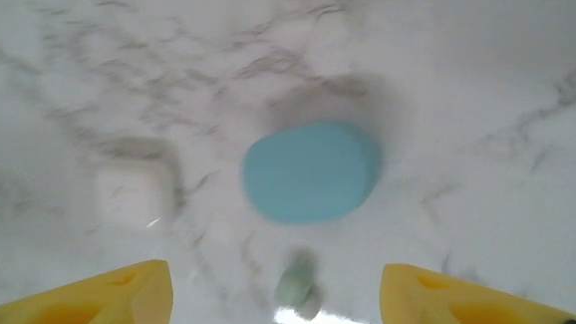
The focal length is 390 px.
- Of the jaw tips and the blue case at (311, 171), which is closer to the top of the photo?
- The blue case at (311, 171)
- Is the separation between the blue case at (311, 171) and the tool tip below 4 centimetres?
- No
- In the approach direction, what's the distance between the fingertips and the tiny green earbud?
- Approximately 6.5 centimetres
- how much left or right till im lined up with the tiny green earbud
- Right by 1.0 centimetres
